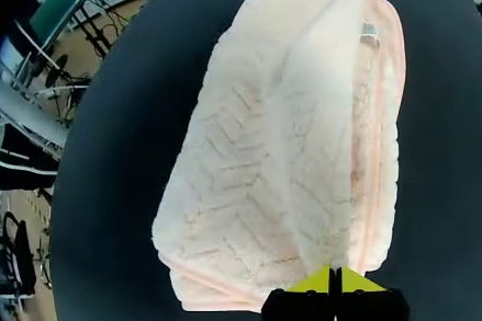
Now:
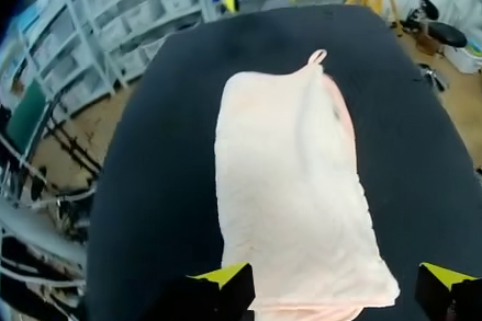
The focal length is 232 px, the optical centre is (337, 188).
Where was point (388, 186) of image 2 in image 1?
[422, 159]
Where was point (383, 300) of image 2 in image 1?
hidden
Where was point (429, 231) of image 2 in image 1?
[452, 234]
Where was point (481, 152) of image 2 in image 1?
out of view
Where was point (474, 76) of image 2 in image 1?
out of view
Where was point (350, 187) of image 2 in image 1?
[378, 143]
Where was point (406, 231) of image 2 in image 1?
[426, 225]
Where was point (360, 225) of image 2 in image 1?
[374, 200]
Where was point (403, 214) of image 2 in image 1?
[429, 201]
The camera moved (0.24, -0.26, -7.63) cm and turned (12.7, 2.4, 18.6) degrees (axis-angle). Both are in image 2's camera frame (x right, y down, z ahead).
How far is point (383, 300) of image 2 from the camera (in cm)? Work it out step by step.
In image 1: hidden, so can't triangulate
Depth: about 18.1 cm
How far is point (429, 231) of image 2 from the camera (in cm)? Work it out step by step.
In image 1: (452, 234)
Lens distortion: too large to triangulate
Depth: about 27.2 cm
